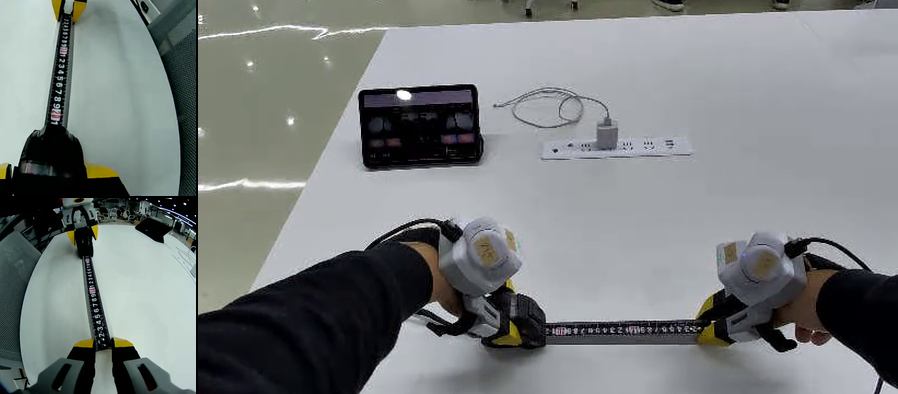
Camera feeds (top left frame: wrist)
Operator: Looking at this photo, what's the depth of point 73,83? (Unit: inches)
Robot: Approx. 8.0 in
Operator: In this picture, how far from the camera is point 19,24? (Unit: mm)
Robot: Approx. 229 mm
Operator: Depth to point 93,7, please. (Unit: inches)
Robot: Approx. 12.2 in
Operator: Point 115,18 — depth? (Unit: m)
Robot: Approx. 0.308 m
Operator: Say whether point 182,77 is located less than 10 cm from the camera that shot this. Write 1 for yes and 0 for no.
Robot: 0
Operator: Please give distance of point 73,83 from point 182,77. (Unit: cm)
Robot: Approx. 22.5 cm
